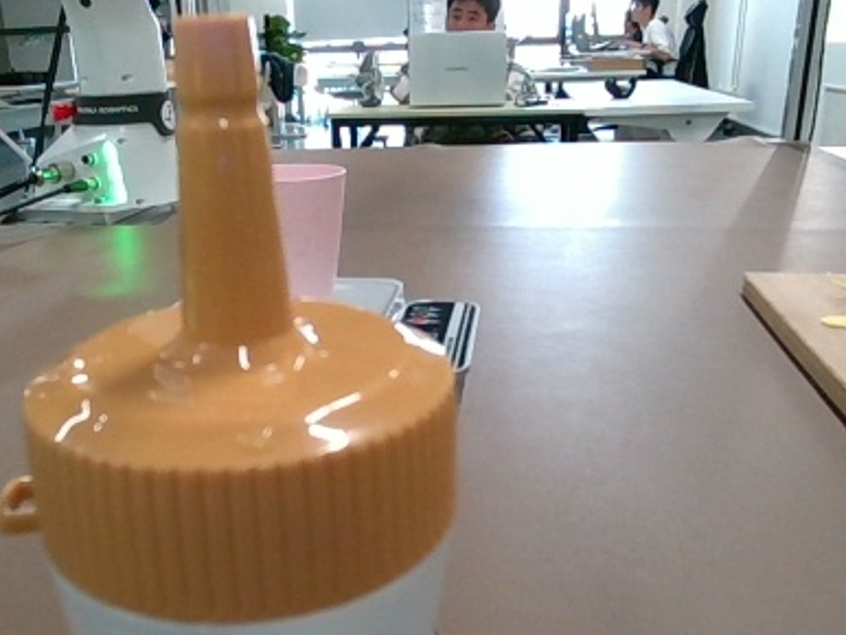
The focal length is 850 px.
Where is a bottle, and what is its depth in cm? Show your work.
Position in the image: (244, 596)
Edges: (24, 424), (457, 487)
Size in pixels = √((457 − 24)² + (487 − 424)²) = 438 px
Real size ≈ 5.0 cm
Distance from the camera = focal length × real size ÷ size in pixels = 850 × 5.0 ÷ 438 = 9.7 cm
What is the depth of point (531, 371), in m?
0.533
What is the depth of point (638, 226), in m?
0.918
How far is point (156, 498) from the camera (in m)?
0.086
